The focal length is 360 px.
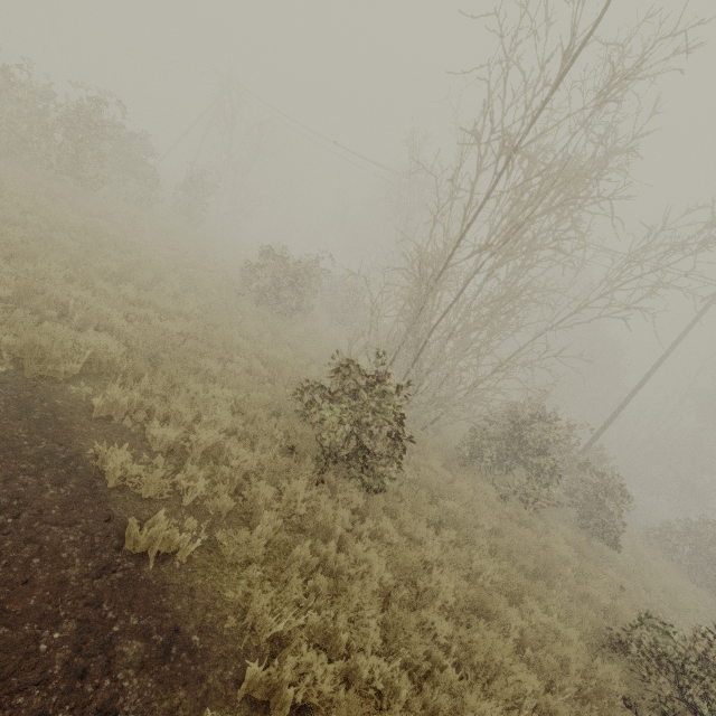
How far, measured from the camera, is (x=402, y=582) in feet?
18.2

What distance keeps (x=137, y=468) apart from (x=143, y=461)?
0.68 m

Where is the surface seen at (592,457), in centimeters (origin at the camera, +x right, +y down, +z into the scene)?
(1307, 552, 1997)

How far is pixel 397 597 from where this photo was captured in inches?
209

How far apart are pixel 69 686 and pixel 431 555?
17.1 feet

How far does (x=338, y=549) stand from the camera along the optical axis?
18.7 ft

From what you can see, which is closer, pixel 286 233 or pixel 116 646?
pixel 116 646

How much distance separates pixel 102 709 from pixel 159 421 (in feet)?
11.2

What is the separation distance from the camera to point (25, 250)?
7.50 meters

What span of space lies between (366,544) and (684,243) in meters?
11.8

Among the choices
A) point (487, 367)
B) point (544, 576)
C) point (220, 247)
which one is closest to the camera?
point (544, 576)

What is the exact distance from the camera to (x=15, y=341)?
5328 millimetres

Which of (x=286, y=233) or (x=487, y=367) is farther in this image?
(x=286, y=233)

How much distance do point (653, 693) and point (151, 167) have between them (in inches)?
1014

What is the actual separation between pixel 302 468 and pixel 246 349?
535 cm

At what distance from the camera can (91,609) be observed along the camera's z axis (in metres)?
3.21

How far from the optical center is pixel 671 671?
593cm

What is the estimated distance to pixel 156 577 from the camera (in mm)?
3760

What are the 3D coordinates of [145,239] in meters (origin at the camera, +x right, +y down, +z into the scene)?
(-8.54, -4.75, 14.42)

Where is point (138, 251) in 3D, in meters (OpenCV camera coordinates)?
(-7.55, -3.67, 12.30)

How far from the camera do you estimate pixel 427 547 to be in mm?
6695

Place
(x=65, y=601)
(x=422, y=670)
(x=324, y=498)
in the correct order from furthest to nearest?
(x=324, y=498) > (x=422, y=670) > (x=65, y=601)
